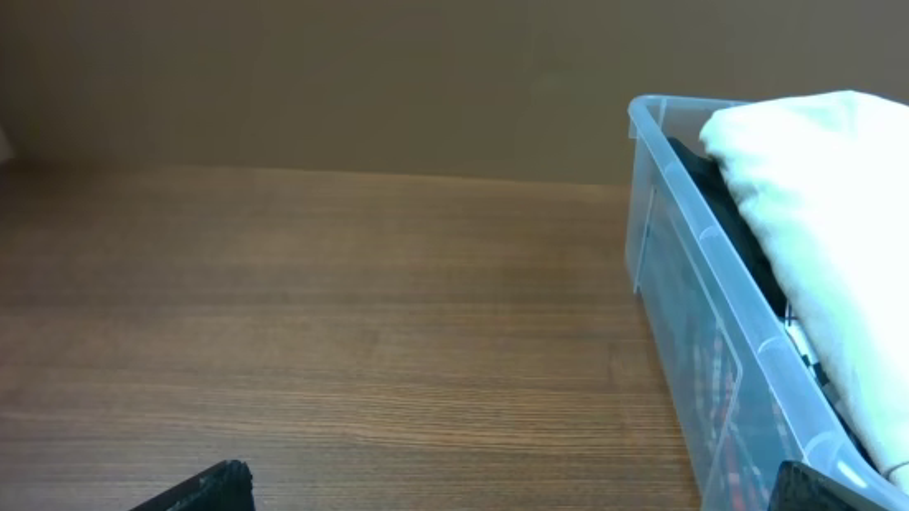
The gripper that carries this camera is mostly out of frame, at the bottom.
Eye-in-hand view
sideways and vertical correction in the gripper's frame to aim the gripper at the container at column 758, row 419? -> It's 9.7 centimetres to the right and 6.5 centimetres down.
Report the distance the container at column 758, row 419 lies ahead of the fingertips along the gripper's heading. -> 10.0 centimetres more.
